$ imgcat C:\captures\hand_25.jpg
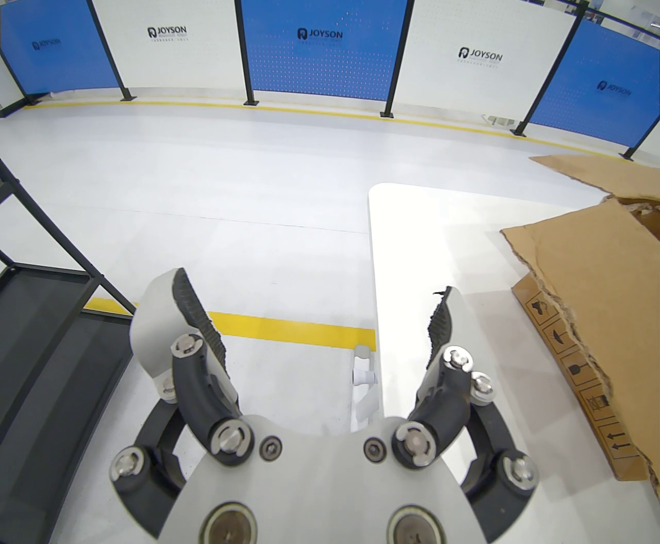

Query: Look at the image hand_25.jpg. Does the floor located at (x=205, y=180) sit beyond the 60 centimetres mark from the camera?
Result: yes
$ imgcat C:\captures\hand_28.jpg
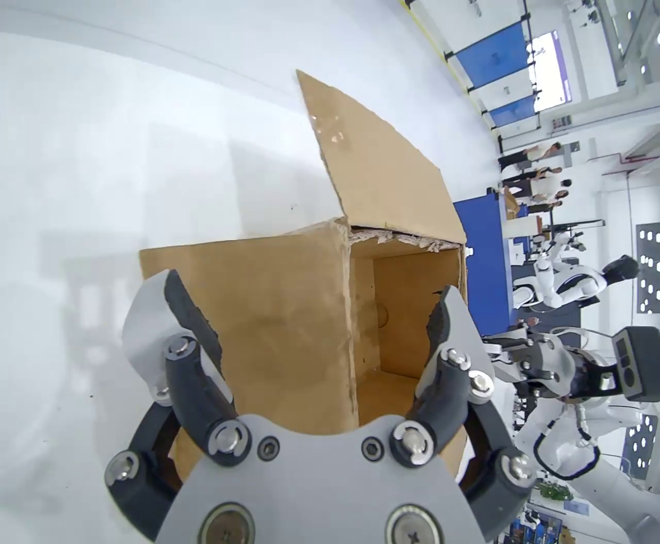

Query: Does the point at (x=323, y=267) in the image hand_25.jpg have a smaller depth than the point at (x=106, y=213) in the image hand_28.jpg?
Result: no
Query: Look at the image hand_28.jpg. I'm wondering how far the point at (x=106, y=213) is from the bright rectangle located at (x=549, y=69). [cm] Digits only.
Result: 737
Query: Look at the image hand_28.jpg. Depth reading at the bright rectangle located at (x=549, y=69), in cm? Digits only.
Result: 426
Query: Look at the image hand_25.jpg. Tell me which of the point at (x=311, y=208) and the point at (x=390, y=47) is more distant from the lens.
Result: point at (x=390, y=47)
